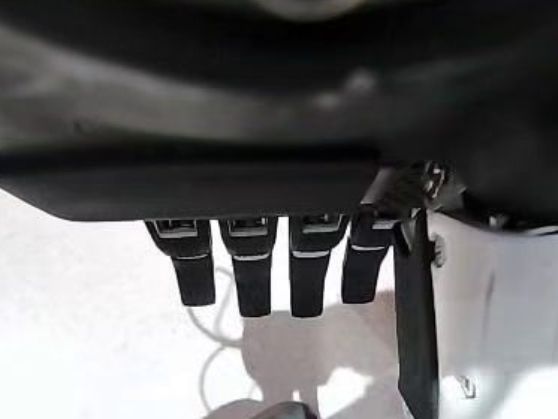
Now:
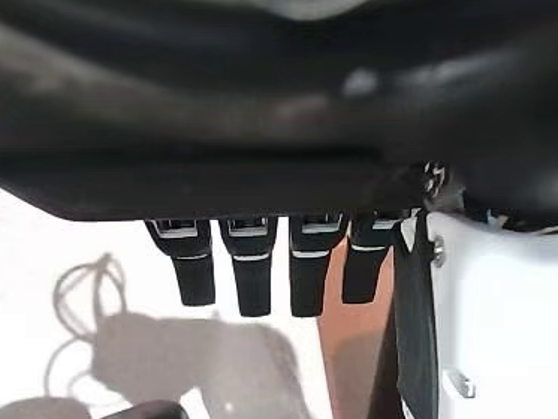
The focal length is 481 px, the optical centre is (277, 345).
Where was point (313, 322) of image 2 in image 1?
hidden
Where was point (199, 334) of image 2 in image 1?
[301, 333]
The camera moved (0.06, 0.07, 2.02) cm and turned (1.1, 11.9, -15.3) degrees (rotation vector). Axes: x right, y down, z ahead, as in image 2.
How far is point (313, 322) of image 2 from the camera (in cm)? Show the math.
In image 1: hidden, so can't triangulate
Depth by eye ~ 57.0 cm
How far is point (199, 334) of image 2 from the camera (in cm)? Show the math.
In image 1: (301, 333)
Lens distortion: small
Corrected for the turn = (301, 333) rotated by (-1.1, -11.9, 15.3) degrees = (203, 336)
Shift in x = 203 - 199 = 4 px, too small to triangulate
Depth by eye ~ 53.9 cm
